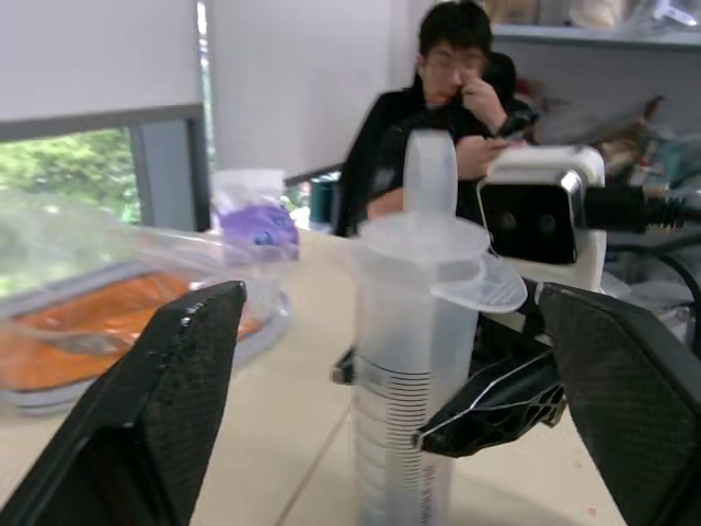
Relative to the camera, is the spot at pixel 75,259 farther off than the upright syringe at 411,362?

Yep

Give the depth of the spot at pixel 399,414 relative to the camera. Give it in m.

0.137 m

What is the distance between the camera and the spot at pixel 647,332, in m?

0.069 m

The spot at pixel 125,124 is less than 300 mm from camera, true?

Nope

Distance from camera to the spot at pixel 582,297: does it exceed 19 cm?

Nope

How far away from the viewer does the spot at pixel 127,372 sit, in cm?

6.2 cm

